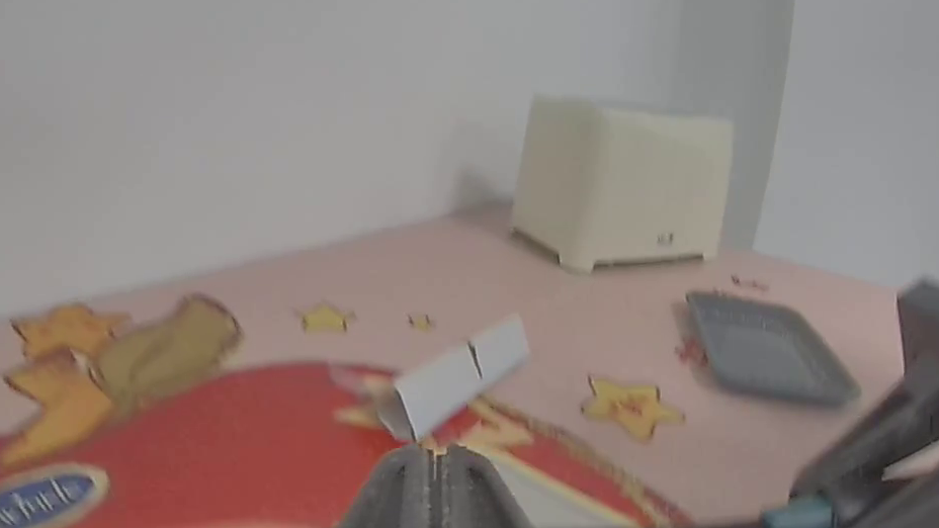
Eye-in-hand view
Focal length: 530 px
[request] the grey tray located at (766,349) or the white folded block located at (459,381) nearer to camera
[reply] The white folded block
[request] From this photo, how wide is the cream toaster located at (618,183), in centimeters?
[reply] 15.6 cm
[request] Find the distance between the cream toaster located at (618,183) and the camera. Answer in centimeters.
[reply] 49.1 cm
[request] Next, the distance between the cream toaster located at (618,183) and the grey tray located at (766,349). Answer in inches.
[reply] 7.9 in
